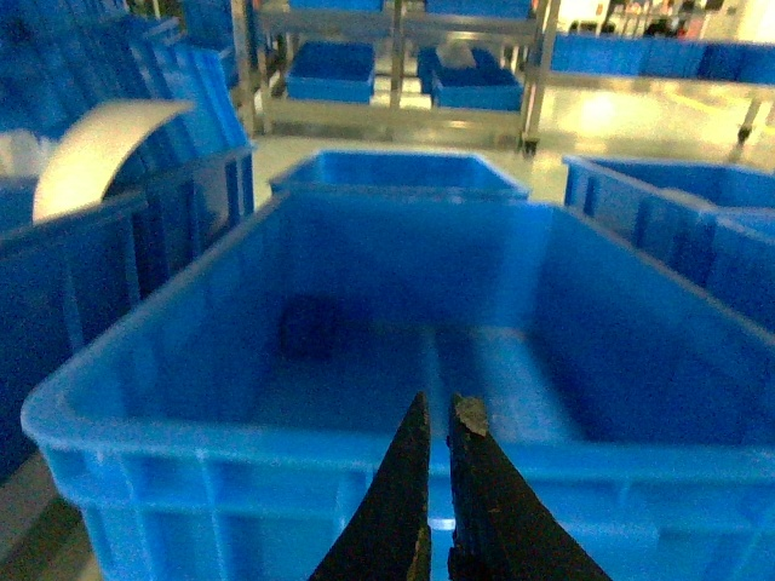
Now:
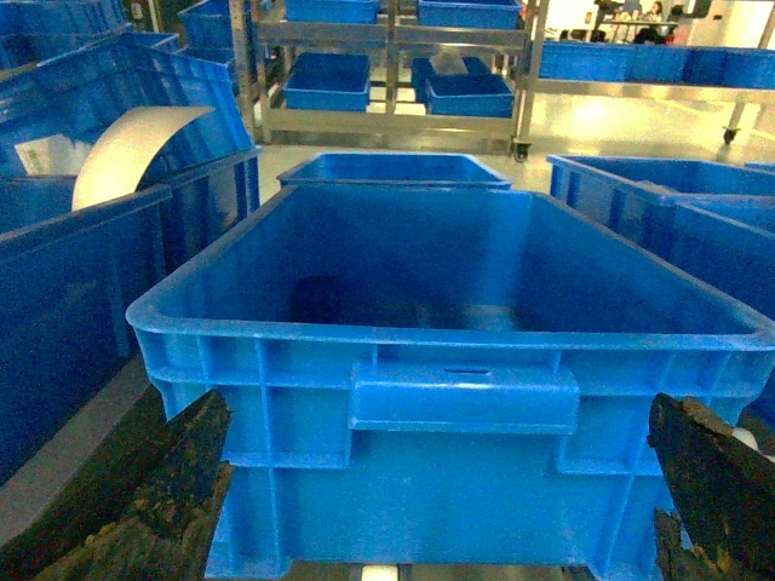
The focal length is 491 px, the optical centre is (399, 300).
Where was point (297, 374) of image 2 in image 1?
[261, 496]
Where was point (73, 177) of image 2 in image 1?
[34, 180]
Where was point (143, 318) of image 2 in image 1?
[46, 421]
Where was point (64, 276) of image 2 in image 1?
[5, 306]
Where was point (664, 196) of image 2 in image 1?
[701, 212]
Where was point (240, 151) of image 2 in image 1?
[231, 148]
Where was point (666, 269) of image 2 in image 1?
[736, 323]
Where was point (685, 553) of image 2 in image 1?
out of view
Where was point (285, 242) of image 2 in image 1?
[272, 261]
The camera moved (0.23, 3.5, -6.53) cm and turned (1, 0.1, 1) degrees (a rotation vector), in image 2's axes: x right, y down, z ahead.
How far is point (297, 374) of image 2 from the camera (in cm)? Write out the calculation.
Match in image 1: (261, 496)
Lens distortion: small
Without the rotation = (261, 496) rotated by (-1, -0.1, -1) degrees = (263, 509)
Shift in y = 509 - 374 = 135 px
Pixels from centre = 509 - 300 = 209 px
Depth = (focal length * move down - pixels from centre * move ahead) / shift = (491 * 3.5 - 209 * (-6.53)) / 135 = (1718.5 - (-1364.77)) / 135 = 3083.27 / 135 = 22.8 cm
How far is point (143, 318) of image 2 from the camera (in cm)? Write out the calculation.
Match in image 1: (46, 421)
Lens distortion: small
Without the rotation = (46, 421) rotated by (-1, -0.1, -1) degrees = (45, 436)
Shift in y = 436 - 318 = 118 px
Pixels from centre = 436 - 300 = 136 px
Depth = (focal length * move down - pixels from centre * move ahead) / shift = (491 * 3.5 - 136 * (-6.53)) / 118 = (1718.5 - (-888.08)) / 118 = 2606.58 / 118 = 22.1 cm
